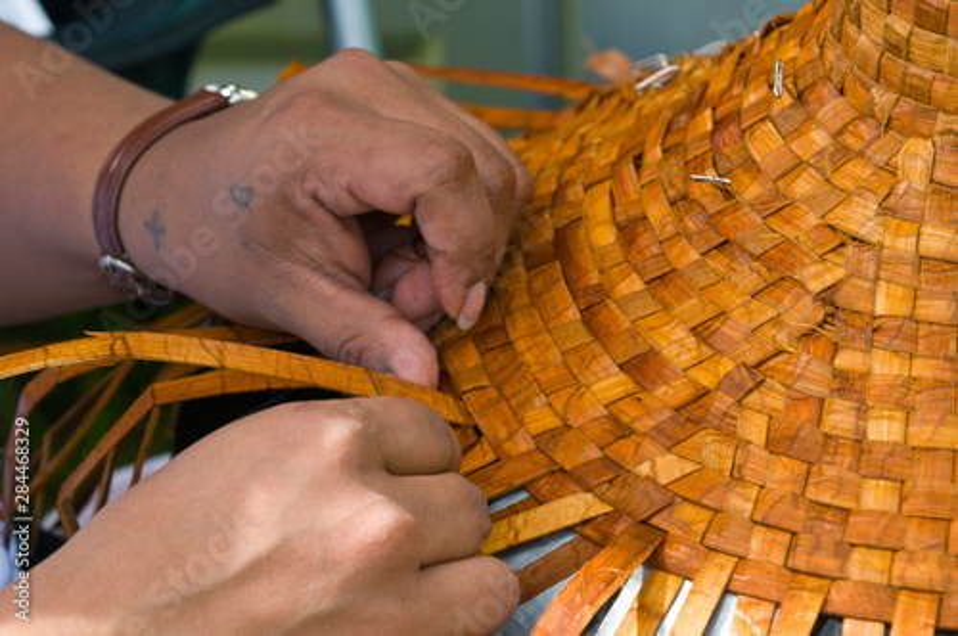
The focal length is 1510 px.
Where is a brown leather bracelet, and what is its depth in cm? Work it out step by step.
Position in the image: (123, 169)
Opposite edges: (110, 280), (205, 87)
Span in the image = √((205 - 110)² + (280 - 87)²) = 215 px
True span ≈ 6.2 cm
Distance = focal length × true span / span in the image = 1510 × 6.2 / 215 = 43.5 cm
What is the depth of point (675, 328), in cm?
35.8
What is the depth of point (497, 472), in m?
0.36
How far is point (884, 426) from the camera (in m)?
0.33
